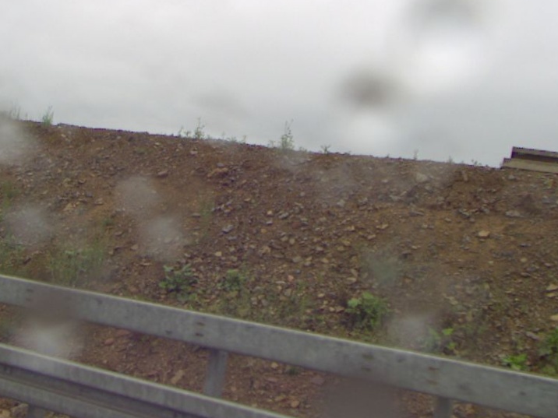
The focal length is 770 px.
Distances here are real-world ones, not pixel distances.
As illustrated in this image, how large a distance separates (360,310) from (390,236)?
1867mm

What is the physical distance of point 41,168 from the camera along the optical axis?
16.2 metres

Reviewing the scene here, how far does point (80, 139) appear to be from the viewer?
17.3 meters

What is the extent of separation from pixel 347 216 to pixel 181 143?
5128 mm

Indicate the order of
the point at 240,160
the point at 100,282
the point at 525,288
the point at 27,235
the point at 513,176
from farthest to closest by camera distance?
the point at 240,160 → the point at 27,235 → the point at 513,176 → the point at 100,282 → the point at 525,288

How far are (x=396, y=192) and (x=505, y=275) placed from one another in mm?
2949

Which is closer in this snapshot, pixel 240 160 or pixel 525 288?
pixel 525 288

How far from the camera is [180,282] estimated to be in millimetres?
11678

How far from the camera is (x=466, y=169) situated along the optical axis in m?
13.6

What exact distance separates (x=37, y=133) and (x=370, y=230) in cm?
962

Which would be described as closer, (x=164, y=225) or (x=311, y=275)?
(x=311, y=275)

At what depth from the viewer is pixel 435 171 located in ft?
45.2

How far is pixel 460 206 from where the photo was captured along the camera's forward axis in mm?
12747

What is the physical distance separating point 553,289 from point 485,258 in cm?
113

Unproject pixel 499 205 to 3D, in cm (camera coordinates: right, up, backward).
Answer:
(342, 4, -1251)

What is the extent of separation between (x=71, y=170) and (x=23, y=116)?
4.33 metres

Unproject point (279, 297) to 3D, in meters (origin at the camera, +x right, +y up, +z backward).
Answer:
(-0.01, -1.22, -11.00)

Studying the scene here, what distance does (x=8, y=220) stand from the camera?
1420 cm

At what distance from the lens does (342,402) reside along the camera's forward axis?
9.08 m

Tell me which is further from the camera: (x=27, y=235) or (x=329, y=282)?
(x=27, y=235)

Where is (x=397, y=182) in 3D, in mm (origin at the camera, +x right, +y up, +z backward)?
(2021, 425, -13629)

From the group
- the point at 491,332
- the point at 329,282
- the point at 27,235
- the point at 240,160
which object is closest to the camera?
the point at 491,332

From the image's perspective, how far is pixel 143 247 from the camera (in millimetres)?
12927
